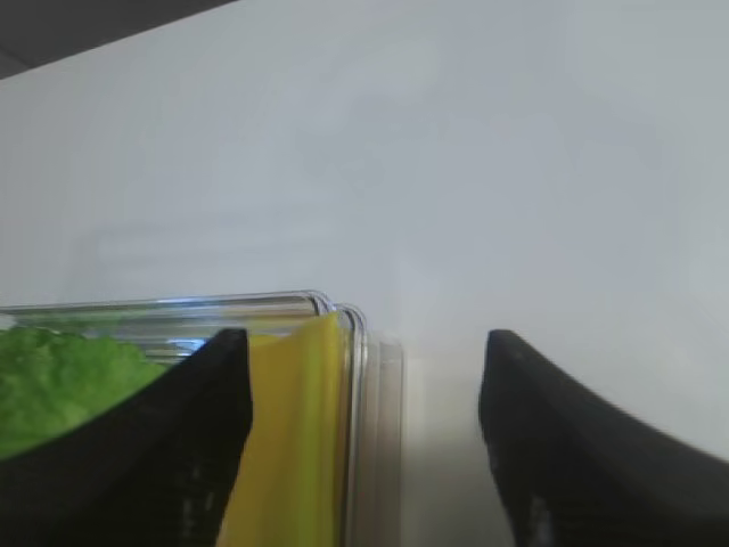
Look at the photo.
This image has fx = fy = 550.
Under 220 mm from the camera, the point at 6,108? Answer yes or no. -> no
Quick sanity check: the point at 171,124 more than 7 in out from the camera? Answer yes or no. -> yes
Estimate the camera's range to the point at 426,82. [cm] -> 26 cm
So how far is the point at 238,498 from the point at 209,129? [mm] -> 201 mm
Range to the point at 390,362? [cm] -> 23 cm
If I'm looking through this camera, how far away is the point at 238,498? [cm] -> 20 cm
